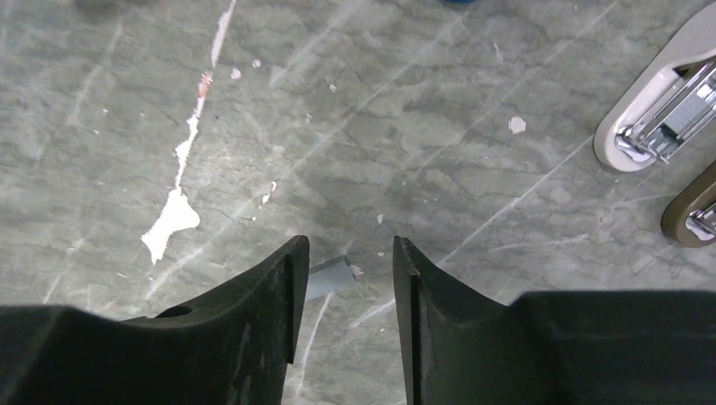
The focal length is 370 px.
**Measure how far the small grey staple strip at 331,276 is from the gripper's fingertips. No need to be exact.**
Distance is 1 in.

